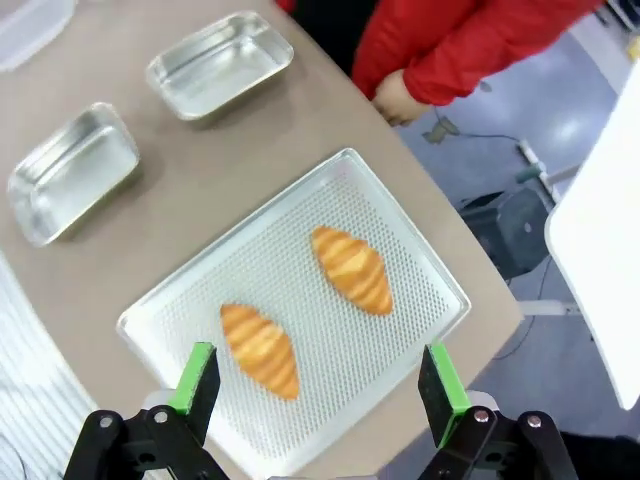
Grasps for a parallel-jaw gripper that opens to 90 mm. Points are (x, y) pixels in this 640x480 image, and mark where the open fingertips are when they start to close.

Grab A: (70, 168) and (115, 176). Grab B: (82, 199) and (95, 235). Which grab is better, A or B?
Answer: B

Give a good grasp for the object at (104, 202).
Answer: [[93, 190], [102, 228]]

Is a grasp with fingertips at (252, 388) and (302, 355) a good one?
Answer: Yes

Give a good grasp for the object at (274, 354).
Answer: [[238, 375], [285, 323]]

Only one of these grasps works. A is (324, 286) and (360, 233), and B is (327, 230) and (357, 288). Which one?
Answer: A

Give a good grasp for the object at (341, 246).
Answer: [[323, 285], [388, 275]]

